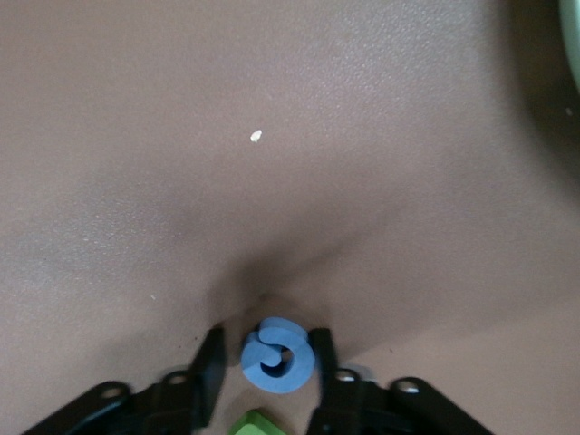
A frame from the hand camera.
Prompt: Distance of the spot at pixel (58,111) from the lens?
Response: 0.137 meters.

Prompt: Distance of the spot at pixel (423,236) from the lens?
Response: 0.145 meters.

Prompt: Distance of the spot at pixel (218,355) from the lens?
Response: 0.146 meters.

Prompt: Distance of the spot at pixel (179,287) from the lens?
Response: 0.152 meters.

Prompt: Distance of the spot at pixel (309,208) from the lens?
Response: 0.144 meters.

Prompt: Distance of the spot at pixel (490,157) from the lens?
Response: 0.137 meters.

